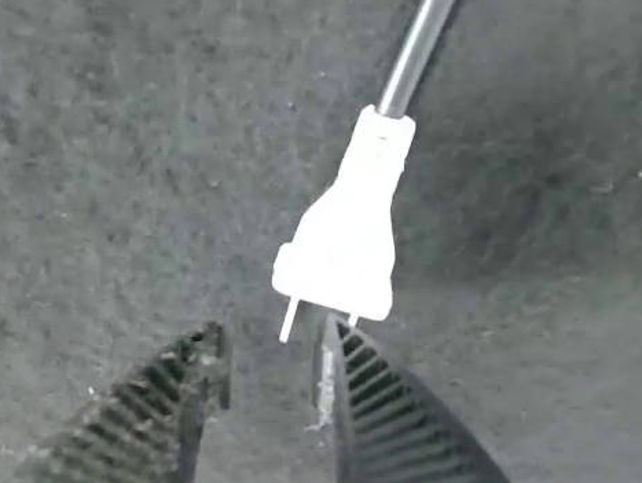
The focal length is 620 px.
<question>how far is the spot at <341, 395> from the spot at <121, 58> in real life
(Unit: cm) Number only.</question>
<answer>7</answer>
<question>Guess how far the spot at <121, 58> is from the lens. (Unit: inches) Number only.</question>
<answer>4</answer>
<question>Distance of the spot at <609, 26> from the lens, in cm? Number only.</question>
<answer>11</answer>
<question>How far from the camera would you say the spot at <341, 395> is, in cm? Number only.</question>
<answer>10</answer>
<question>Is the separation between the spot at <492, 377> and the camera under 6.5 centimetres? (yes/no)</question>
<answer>no</answer>
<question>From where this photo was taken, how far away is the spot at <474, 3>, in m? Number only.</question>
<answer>0.10</answer>
